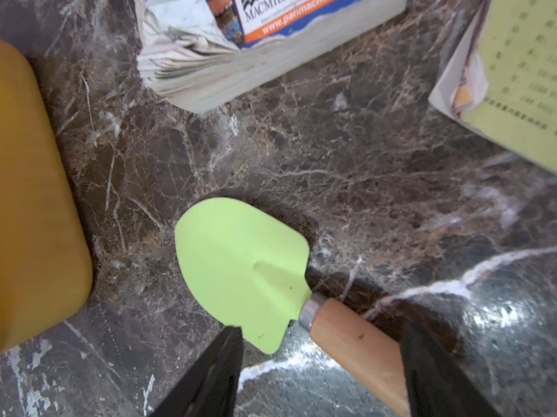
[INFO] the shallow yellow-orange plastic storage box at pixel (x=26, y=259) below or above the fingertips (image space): above
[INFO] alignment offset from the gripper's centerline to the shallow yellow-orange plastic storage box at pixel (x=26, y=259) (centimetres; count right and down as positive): -19.2, 2.8
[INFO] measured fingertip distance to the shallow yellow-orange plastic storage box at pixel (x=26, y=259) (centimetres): 20.7
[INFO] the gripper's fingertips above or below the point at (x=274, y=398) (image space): above
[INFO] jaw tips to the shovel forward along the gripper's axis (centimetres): 6.2
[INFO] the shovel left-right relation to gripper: left
